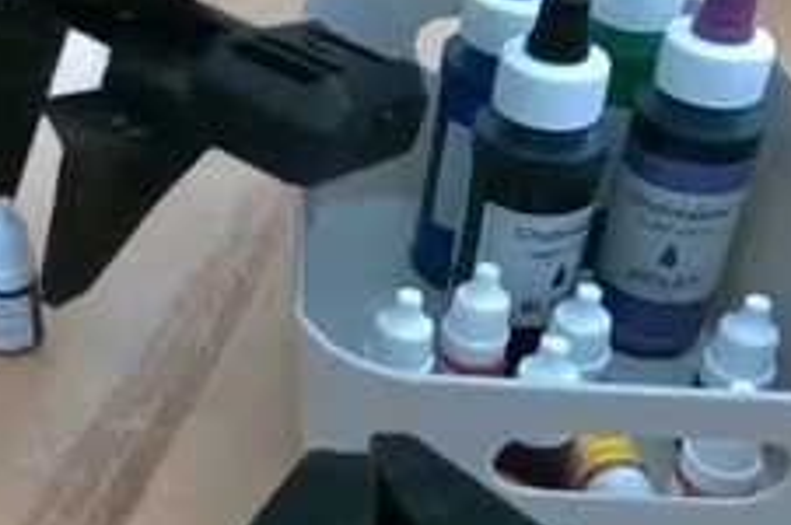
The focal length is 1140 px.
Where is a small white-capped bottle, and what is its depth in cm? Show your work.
Position in the image: (8, 292)
Edges: (3, 197), (11, 351)
Size in the image = √((11 − 3)² + (351 − 197)²) = 154 px
Actual size ≈ 4.5 cm
Distance = focal length × actual size / size in the image = 1140 × 4.5 / 154 = 33.3 cm
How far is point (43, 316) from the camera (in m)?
0.347
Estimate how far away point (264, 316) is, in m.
0.350
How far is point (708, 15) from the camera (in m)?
0.290
